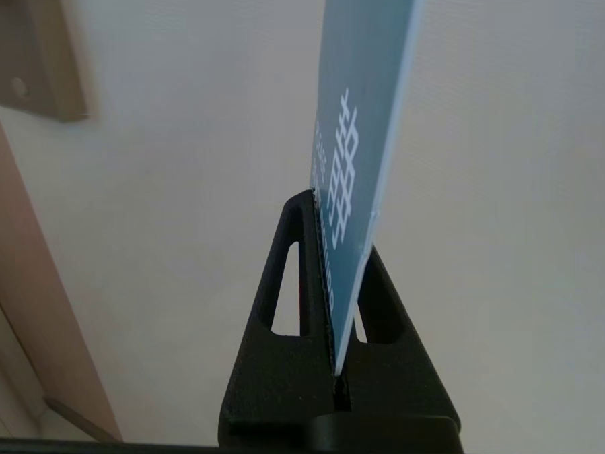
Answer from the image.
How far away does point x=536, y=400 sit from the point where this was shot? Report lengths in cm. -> It's roughly 24.2 centimetres from the lens.
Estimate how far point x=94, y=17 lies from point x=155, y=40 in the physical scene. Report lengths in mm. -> My estimate is 48 millimetres.
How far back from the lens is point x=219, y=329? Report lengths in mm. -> I'd say 365 millimetres.
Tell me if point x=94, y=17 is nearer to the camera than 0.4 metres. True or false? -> true
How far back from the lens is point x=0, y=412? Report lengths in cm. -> The camera is 80.9 centimetres from point x=0, y=412.
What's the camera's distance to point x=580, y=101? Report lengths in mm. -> 165 millimetres or so.
